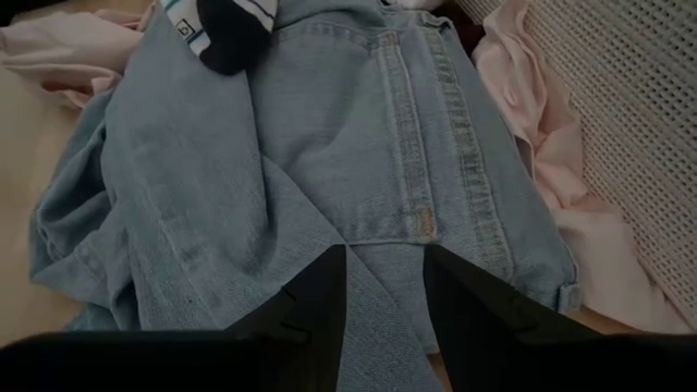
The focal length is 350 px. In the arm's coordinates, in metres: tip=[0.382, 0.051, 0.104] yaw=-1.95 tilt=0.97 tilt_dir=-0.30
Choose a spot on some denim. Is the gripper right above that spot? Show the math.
Denim: pixel (342, 146)
Where the gripper would land: (389, 306)
Offset right in the picture ≈ -0.019 m
Offset up in the picture ≈ 0.081 m
Picture right, in the arm's axes = (cos(yaw), sin(yaw)) = (cos(-1.95), sin(-1.95)) = (-0.370, -0.929)
Picture up, in the arm's axes = (-sin(yaw), cos(yaw)) = (0.929, -0.370)
Move = offset right × picture right + offset up × picture up = -0.019 × (-0.370, -0.929) + 0.081 × (0.929, -0.370) = (0.082, -0.012) m
New position = tip + move = (0.382, 0.051) + (0.082, -0.012) = (0.464, 0.039) m
Length of the move = √(0.082² + (-0.012)²) = 0.083 m
Lined up (within 0.02 m)? 0.083 ≥ 0.02, so no
